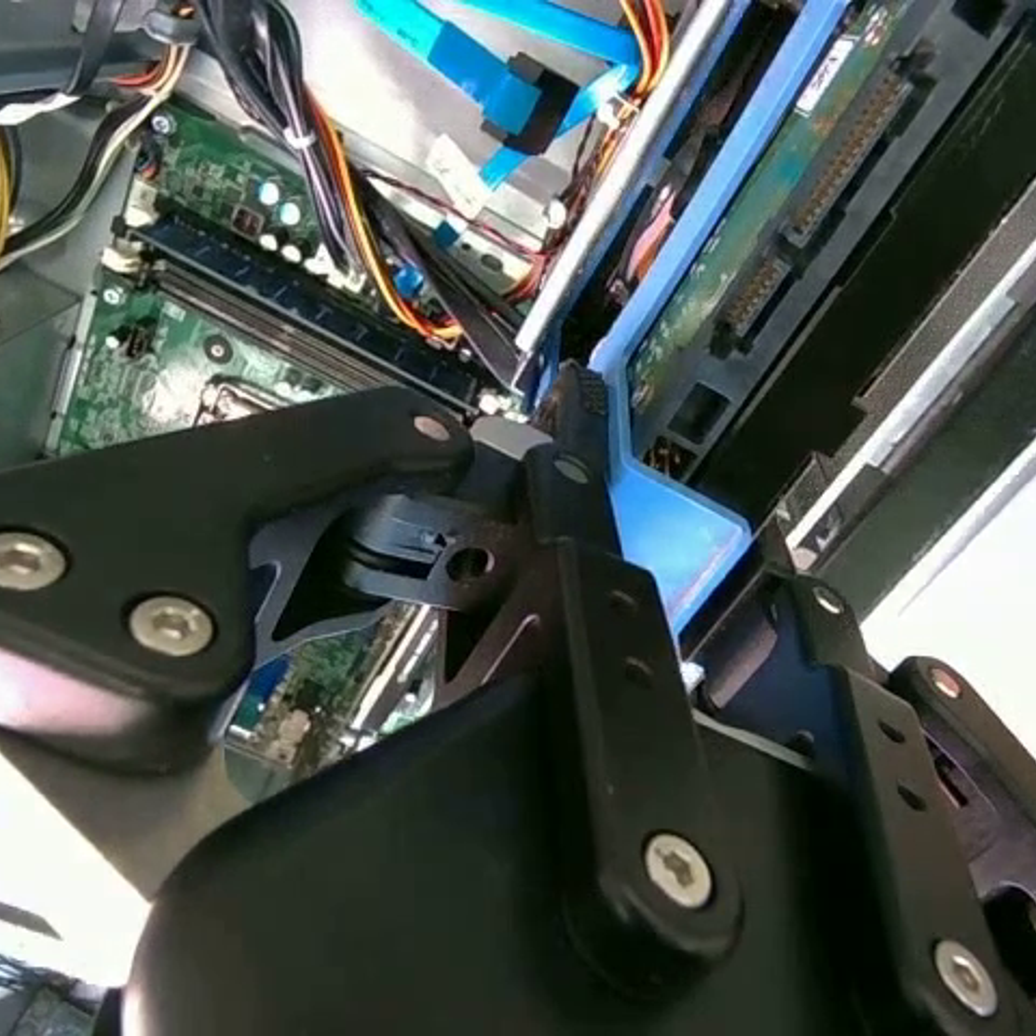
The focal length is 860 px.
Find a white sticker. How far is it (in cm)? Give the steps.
Location: (450, 167)
Edge pixels: (434, 145), (480, 208)
Span in the image = √((480 − 434)² + (208 − 145)²) = 78 px
Real span ≈ 2.5 cm
Depth = focal length × real span / span in the image = 860 × 2.5 / 78 = 27.6 cm
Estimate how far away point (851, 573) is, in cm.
20.0
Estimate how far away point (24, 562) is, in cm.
6.6
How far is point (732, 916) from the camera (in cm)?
6.3
